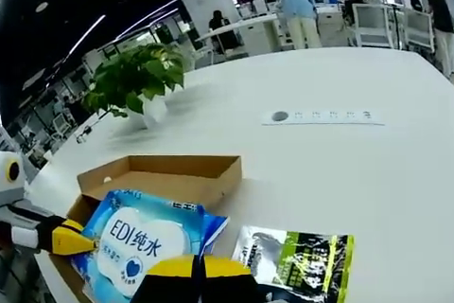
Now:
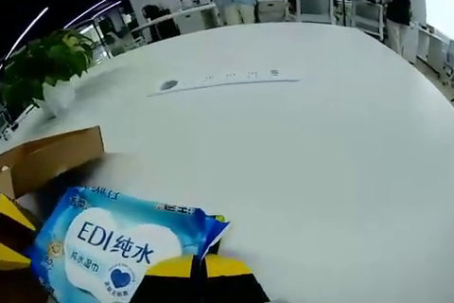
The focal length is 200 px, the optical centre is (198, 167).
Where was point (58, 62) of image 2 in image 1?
[154, 77]
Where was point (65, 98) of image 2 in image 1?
[157, 111]
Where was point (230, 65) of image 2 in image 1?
[328, 102]
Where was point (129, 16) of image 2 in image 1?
[187, 25]
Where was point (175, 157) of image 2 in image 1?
[309, 190]
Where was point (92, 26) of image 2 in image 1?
[148, 34]
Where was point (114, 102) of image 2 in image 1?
[225, 125]
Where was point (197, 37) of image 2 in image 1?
[276, 60]
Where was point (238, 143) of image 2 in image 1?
[353, 181]
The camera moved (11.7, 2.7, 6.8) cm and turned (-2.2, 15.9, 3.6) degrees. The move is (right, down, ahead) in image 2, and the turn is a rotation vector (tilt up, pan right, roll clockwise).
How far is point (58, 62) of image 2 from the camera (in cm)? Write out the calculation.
Same point in image 1: (154, 77)
Lens distortion: too large to triangulate
Depth ≈ 42.8 cm
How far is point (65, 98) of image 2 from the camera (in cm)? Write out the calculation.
Same point in image 1: (157, 111)
Lens distortion: too large to triangulate
Depth ≈ 54.8 cm
